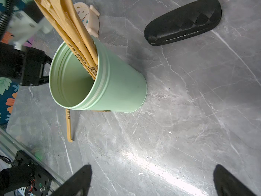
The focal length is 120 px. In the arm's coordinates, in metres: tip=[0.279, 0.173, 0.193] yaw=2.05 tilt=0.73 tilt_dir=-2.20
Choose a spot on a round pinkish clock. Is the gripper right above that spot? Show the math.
Round pinkish clock: pixel (89, 15)
Going straight down, the gripper lands at: (180, 142)
Error right in the picture ~ -0.243 m
Error up in the picture ~ 0.324 m
Picture right, in the arm's axes = (cos(yaw), sin(yaw)) = (cos(2.05), sin(2.05)) = (-0.461, 0.887)
Picture up, in the arm's axes = (-sin(yaw), cos(yaw)) = (-0.887, -0.461)
Move = error right * picture right + error up * picture up = -0.243 * (-0.461, 0.887) + 0.324 * (-0.887, -0.461) = (-0.175, -0.365) m
Target = tip + move = (0.279, 0.173) + (-0.175, -0.365) = (0.104, -0.192) m
Length of the move = sqrt((-0.175)**2 + (-0.365)**2) = 0.405 m
Lined up (within 0.02 m)? 0.405 >= 0.02, so no
